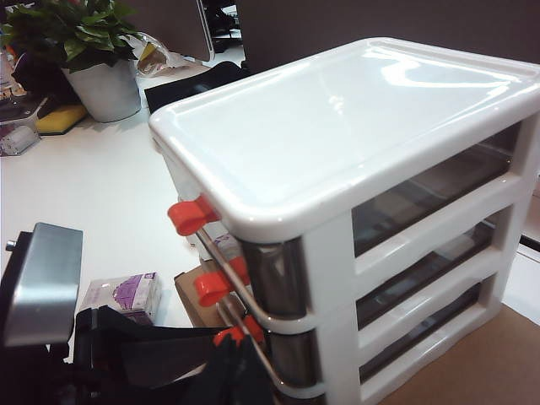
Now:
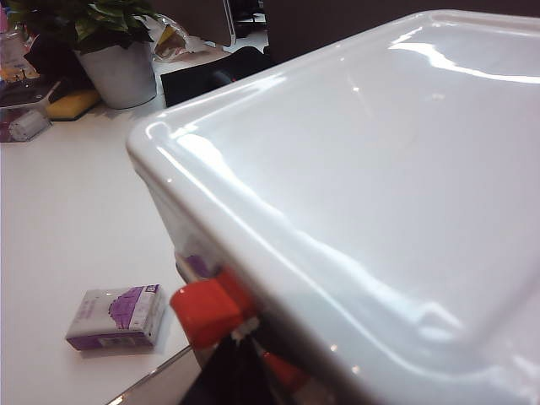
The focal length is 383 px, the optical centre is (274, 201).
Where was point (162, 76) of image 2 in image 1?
[146, 90]
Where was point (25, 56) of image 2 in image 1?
[13, 74]
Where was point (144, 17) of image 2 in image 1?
[128, 36]
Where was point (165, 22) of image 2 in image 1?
[146, 39]
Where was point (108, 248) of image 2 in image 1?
[106, 246]
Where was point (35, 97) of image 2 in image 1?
[23, 113]
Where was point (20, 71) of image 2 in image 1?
[7, 89]
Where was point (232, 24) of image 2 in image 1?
[210, 40]
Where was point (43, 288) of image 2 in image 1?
hidden
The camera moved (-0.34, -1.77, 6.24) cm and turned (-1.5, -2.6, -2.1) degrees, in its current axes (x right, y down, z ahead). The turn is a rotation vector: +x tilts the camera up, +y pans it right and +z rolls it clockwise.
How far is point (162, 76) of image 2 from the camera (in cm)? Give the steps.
Same point in image 1: (146, 90)
Lens distortion: small
Without the rotation = (146, 90) rotated by (1.5, 2.6, 2.1) degrees = (168, 76)
Parallax in x = 168 - 162 = 6 px, too small to triangulate
Estimated depth ≈ 94.6 cm
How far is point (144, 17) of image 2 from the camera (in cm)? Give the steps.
Same point in image 1: (128, 36)
Lens distortion: small
Without the rotation = (128, 36) rotated by (1.5, 2.6, 2.1) degrees = (152, 22)
Parallax in x = 152 - 144 = 8 px, too small to triangulate
Estimated depth ≈ 78.2 cm
